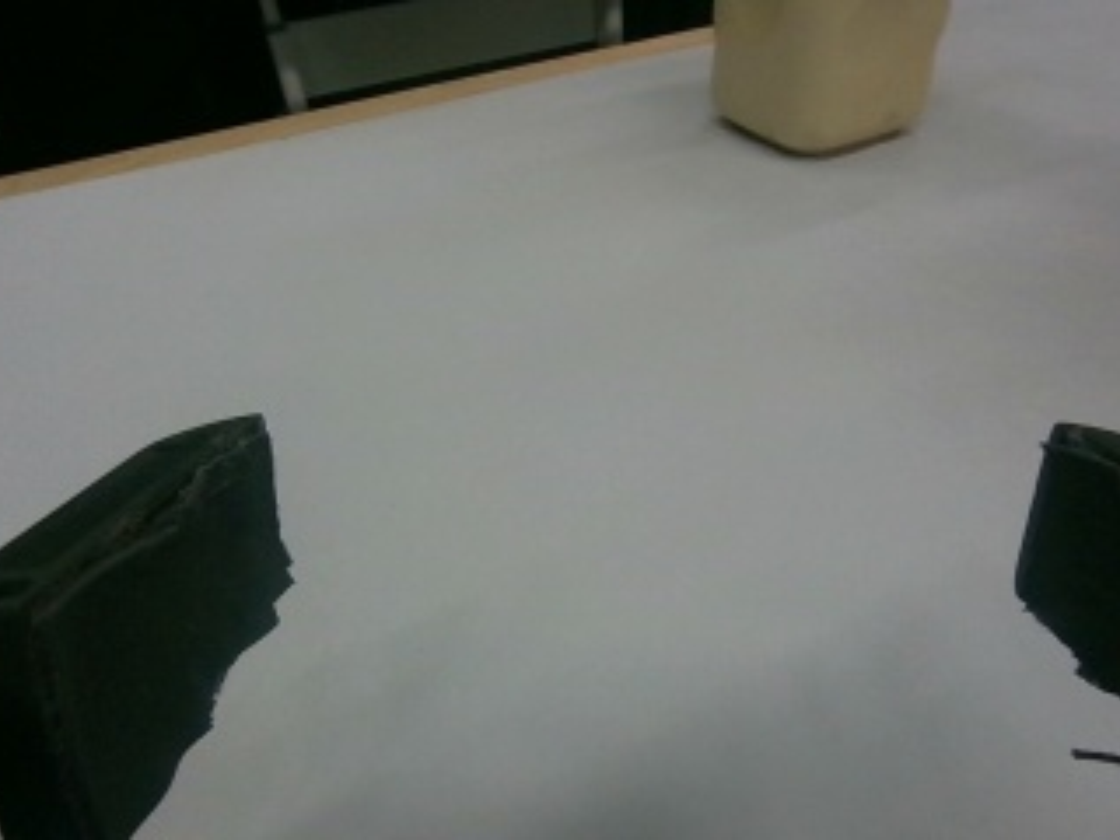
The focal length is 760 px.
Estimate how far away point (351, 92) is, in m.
1.669
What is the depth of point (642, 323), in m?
0.257
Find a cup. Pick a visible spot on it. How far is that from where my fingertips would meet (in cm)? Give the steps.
Where the fingertips would meet: pixel (642, 471), depth ~ 11.4 cm
Cup: pixel (831, 68), depth ~ 31.9 cm
Forward = object depth - fingertip depth = 31.9 - 11.4 = 20.5 cm
Right of the fingertips ~ 9.7 cm
Down from the fingertips ~ -15.6 cm
Distance = sqrt(forward**2 + right**2 + down**2) = sqrt(20.5**2 + 9.7**2 + (-15.6)**2) = 27.5 cm
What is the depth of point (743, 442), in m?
0.211
